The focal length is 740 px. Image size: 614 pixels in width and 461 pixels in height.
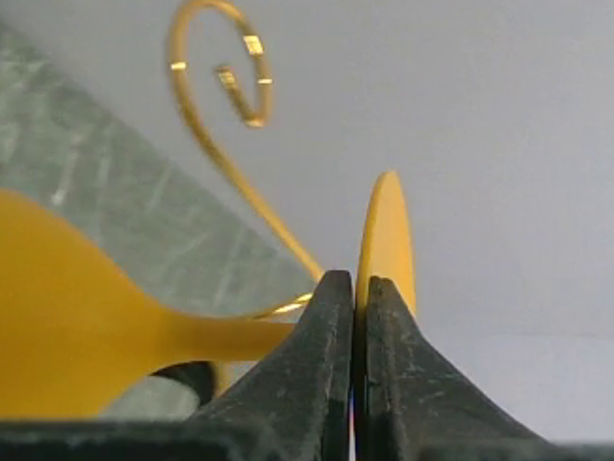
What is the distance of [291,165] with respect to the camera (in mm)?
676

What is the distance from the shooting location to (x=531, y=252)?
0.78 meters

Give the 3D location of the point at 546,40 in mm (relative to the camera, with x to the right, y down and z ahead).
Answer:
(150, -118, 444)

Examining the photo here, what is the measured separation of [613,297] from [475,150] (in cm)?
38.2

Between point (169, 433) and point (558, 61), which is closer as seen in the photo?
point (169, 433)

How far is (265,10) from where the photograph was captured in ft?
1.54

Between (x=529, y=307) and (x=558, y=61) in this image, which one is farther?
(x=529, y=307)

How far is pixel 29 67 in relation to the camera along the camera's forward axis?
545mm

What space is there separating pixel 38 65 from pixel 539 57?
358mm

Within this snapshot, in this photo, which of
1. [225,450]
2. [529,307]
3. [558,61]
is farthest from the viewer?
[529,307]

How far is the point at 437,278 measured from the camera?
35.48 inches

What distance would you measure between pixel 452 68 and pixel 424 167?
155mm

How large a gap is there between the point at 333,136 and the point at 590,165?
0.693ft

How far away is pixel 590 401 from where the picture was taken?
971 mm

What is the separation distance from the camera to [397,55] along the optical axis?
19.21 inches

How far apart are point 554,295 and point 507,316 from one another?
11.0cm

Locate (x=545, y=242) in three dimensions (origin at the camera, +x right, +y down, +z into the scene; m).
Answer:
(0.246, 0.013, 0.747)

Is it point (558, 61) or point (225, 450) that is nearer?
point (225, 450)

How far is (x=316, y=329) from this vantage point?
0.367ft

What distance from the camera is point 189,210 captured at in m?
0.73

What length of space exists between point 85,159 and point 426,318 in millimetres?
603

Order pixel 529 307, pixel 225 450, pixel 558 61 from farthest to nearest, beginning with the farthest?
pixel 529 307 > pixel 558 61 > pixel 225 450

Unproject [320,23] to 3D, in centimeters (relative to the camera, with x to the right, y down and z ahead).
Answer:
(0.9, -13.3, 47.1)
